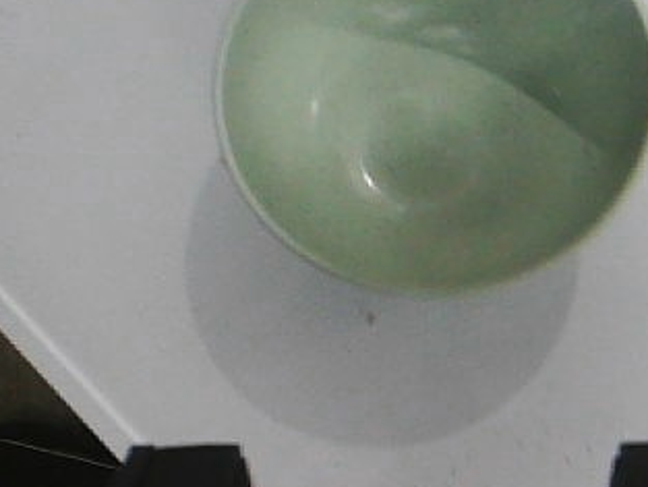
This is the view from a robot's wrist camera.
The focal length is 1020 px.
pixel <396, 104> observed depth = 36.5 cm.
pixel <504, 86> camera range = 35.8 cm.
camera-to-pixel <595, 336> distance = 34.1 cm.
